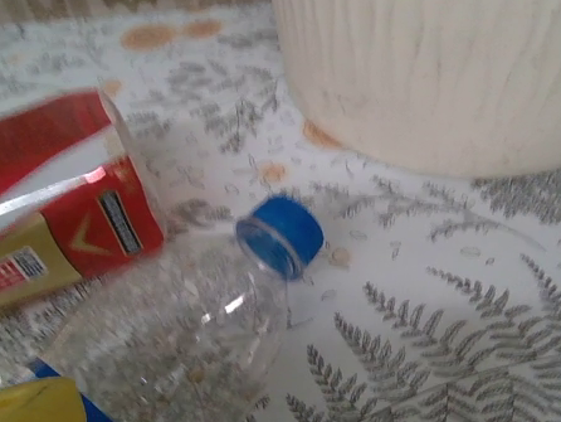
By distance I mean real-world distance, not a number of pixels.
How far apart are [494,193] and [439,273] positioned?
6.0 centimetres

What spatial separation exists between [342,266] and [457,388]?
69 millimetres

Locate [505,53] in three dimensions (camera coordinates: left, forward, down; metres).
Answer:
(-0.090, 0.189, -0.063)

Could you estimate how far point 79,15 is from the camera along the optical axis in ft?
1.45

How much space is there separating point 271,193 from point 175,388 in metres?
0.11

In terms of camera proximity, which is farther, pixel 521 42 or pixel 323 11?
pixel 323 11

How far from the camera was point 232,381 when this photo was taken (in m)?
0.19

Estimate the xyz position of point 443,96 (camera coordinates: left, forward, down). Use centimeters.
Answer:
(-7.3, 21.3, -5.1)

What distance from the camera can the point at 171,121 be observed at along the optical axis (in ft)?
0.99

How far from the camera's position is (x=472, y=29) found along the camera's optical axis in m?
0.18

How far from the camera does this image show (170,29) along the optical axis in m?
0.38

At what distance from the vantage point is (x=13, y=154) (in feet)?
0.61

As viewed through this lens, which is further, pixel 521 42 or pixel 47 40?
pixel 47 40

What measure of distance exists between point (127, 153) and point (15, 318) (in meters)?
0.09

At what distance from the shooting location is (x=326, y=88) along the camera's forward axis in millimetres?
252

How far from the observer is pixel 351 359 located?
188mm

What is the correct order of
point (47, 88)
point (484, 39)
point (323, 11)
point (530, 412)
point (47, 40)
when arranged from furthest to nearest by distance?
point (47, 40)
point (47, 88)
point (323, 11)
point (484, 39)
point (530, 412)
